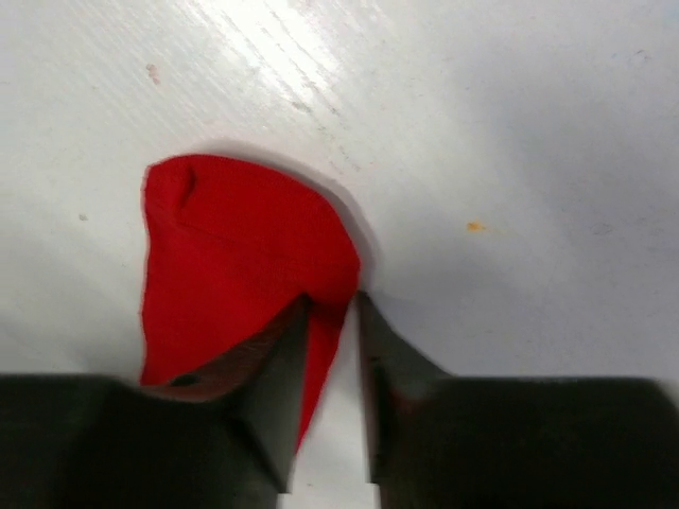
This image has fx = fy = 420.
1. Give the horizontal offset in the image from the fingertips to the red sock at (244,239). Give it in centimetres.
left 3 cm
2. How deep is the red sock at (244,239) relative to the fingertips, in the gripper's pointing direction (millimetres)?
about 13 mm
